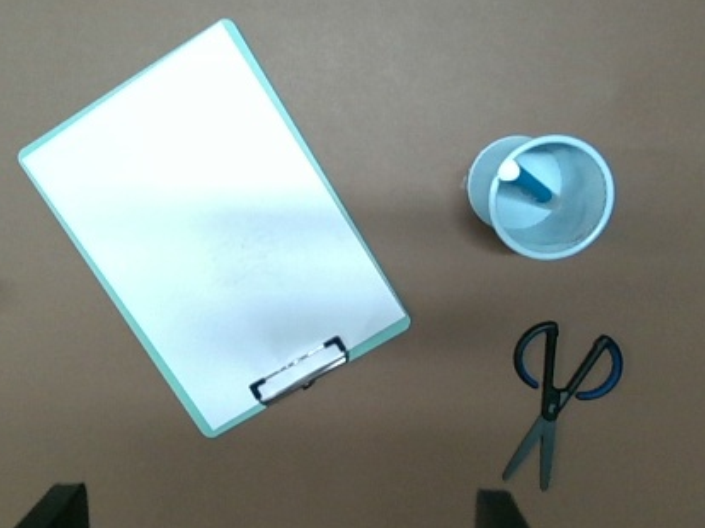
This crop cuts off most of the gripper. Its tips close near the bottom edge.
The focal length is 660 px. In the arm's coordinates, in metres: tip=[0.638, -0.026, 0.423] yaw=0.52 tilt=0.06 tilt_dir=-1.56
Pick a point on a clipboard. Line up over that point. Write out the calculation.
Clipboard: at (184, 184)
Going straight down, the gripper lands at: (327, 252)
Offset right in the image: about -0.124 m
Offset up in the image: about 0.062 m
Image right, in the arm's axes = (cos(yaw), sin(yaw)) = (cos(0.52), sin(0.52)) = (0.868, 0.497)
Image up, in the arm's axes = (-sin(yaw), cos(yaw)) = (-0.497, 0.868)
Move = offset right * image right + offset up * image up = -0.124 * (0.868, 0.497) + 0.062 * (-0.497, 0.868) = (-0.138, -0.008) m
Goal = tip + move = (0.638, -0.026) + (-0.138, -0.008) = (0.500, -0.034) m
Length of the move = sqrt((-0.138)^2 + (-0.008)^2) = 0.138 m
Lined up to begin with (within 0.02 m)? 0.138 >= 0.02, so no
